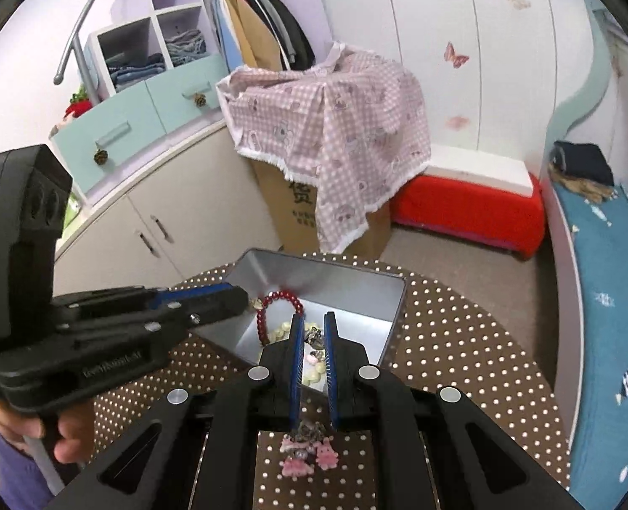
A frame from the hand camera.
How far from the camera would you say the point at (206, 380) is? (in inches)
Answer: About 8.5 inches.
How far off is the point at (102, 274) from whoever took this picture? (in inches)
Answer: About 24.0 inches.
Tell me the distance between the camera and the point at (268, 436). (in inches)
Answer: About 6.7 inches.
